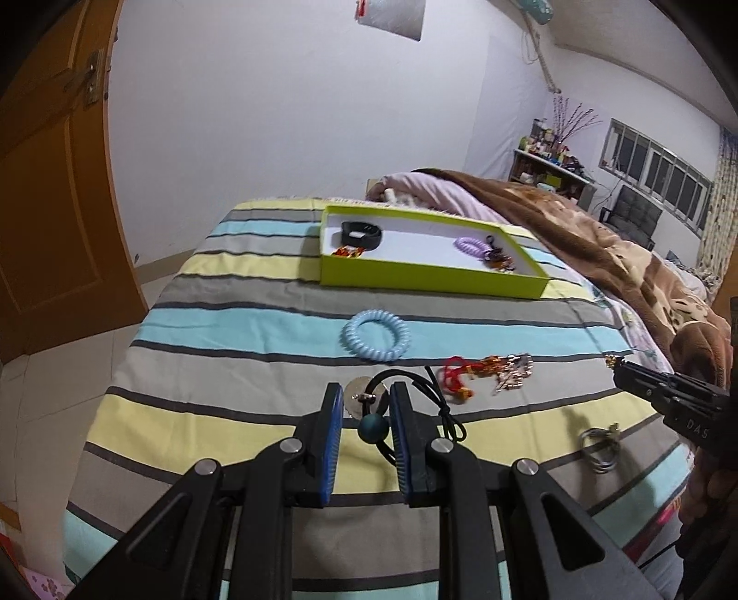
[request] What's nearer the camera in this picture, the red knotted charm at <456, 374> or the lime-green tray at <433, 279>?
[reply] I'd say the red knotted charm.
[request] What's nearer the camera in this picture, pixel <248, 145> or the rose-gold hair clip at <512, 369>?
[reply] I'd say the rose-gold hair clip at <512, 369>.
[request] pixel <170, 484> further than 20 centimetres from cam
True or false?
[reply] False.
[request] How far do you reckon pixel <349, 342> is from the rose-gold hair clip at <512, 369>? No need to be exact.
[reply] 14 centimetres
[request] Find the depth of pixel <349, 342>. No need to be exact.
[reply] Pixel <349, 342> sits about 22 centimetres away.
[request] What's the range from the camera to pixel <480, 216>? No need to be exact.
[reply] It's 61 centimetres away.
